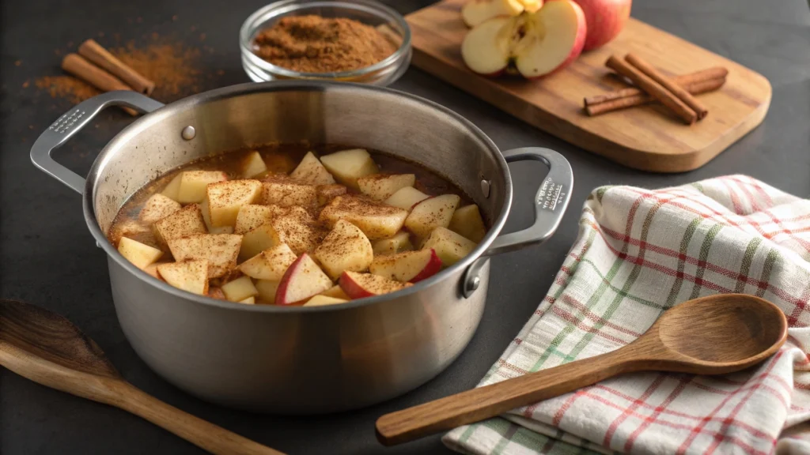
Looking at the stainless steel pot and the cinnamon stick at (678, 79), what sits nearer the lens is the stainless steel pot.
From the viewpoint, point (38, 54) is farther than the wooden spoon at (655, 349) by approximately 29.1 centimetres.
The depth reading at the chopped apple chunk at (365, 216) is 67.9 centimetres.
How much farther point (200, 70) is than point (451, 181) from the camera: 16.0 centimetres.
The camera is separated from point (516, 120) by 86.7 centimetres.
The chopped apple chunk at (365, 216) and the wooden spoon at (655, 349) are 16.7 centimetres apart.
